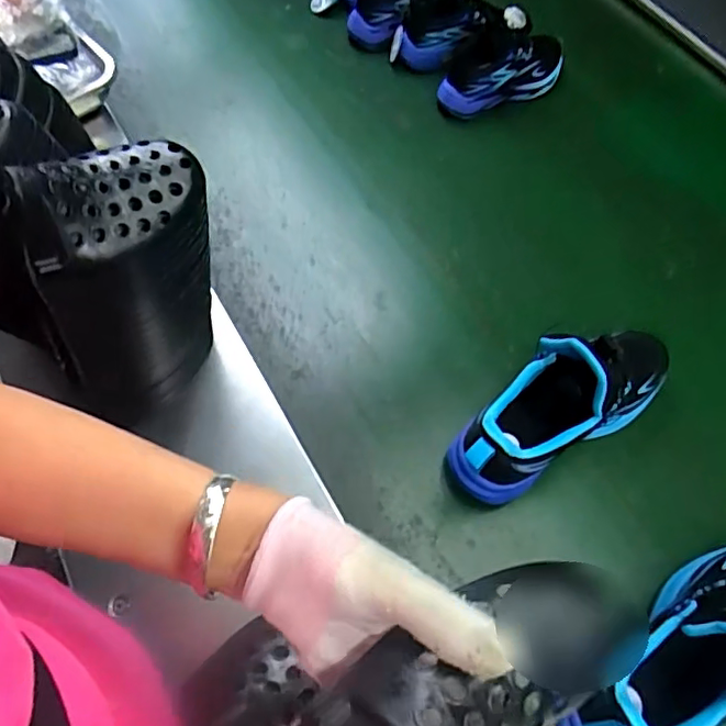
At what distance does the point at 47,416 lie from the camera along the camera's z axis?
32.2 centimetres

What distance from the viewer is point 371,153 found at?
0.824 m

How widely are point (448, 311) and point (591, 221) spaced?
9.33 inches

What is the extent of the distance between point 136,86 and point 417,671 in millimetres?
894

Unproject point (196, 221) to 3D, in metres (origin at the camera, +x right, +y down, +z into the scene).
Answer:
(-0.129, -0.109, 0.481)

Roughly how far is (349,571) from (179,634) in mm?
386

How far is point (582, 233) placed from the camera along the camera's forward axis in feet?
2.639

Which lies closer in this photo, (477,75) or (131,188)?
(131,188)

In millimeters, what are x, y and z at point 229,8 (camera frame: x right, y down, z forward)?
(-210, -555, 987)

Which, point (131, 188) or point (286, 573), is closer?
point (286, 573)

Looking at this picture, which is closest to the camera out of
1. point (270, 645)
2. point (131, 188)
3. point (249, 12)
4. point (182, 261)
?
point (270, 645)

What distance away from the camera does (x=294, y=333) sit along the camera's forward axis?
0.698 m

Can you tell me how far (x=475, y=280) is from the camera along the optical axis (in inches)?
29.81

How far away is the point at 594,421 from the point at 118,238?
0.408 meters

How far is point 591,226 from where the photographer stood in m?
0.809

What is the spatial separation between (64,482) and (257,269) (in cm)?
45.2

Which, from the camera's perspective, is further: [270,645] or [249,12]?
[249,12]

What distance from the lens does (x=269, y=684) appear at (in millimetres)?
382

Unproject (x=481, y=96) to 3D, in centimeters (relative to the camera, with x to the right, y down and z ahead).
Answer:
(15.6, -35.3, 84.7)

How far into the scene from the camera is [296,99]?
2.956 feet

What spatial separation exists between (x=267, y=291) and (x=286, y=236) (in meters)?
0.086

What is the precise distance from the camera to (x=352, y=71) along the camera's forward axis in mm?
912

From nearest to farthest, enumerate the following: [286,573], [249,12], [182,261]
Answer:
[286,573], [182,261], [249,12]
